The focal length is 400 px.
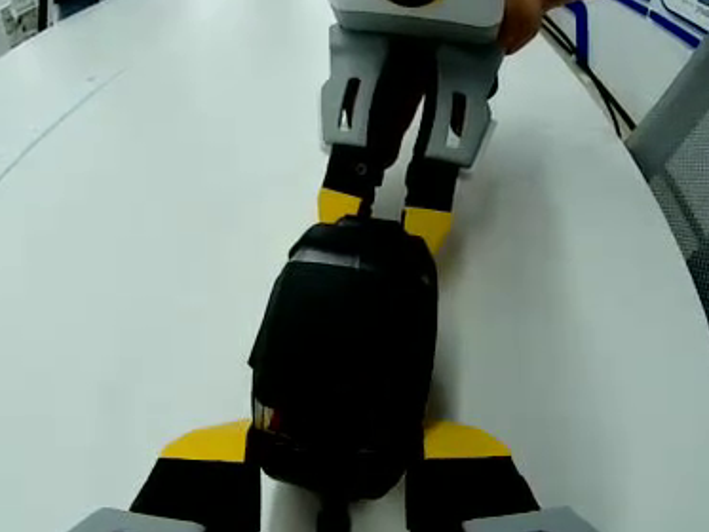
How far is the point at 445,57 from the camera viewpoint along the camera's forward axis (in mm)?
168

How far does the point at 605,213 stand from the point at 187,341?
0.904 ft

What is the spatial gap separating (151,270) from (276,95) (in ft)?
0.697

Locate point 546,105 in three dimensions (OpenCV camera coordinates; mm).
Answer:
(195, -159, 350)

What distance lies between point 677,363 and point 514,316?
0.354 ft

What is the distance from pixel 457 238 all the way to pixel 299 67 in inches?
11.02

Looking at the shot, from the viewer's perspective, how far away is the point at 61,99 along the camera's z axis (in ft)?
1.206

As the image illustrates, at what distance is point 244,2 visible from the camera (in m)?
0.629

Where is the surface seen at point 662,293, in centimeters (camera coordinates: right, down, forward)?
(19.4, 2.1, 19.9)

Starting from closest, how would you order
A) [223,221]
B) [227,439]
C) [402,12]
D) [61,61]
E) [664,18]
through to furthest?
[227,439] → [402,12] → [223,221] → [61,61] → [664,18]

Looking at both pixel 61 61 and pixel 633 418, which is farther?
pixel 61 61

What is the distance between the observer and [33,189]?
0.253 metres

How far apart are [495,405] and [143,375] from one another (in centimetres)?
15.8

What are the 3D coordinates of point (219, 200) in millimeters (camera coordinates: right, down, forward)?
(-86, -41, 242)

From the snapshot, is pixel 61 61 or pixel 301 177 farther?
pixel 61 61

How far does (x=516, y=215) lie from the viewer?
24.0 cm

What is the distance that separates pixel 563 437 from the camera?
148mm

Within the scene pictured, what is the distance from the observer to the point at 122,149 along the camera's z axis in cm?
28.5

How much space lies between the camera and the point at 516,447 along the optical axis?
0.147m

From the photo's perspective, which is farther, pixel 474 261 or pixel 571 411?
pixel 474 261

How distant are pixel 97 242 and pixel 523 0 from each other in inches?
11.45

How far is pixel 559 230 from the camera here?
23.2 centimetres

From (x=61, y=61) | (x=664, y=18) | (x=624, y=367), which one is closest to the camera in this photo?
(x=624, y=367)
